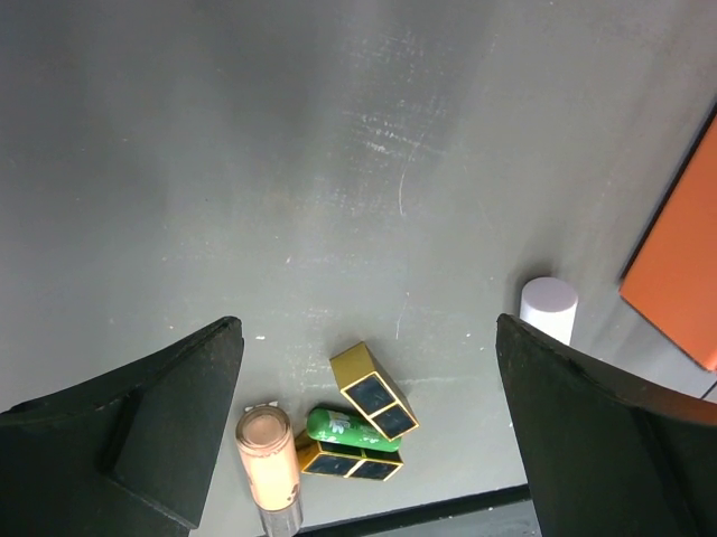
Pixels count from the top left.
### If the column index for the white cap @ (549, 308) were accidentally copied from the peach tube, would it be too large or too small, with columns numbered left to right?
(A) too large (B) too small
(B)

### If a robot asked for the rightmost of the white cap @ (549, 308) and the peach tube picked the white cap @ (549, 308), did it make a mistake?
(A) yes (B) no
(B)

